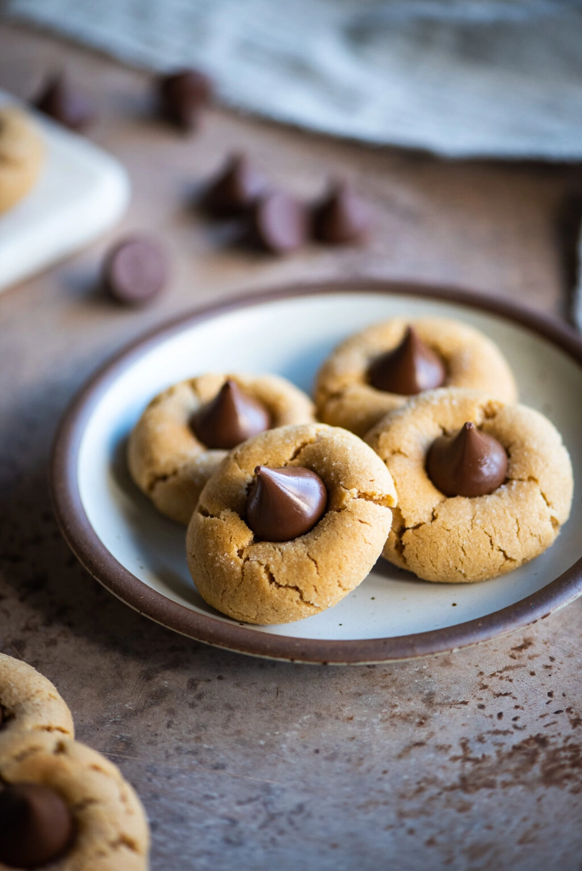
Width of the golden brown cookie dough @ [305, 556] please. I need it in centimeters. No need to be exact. 5cm
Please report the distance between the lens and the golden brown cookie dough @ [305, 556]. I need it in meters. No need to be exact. 0.28m
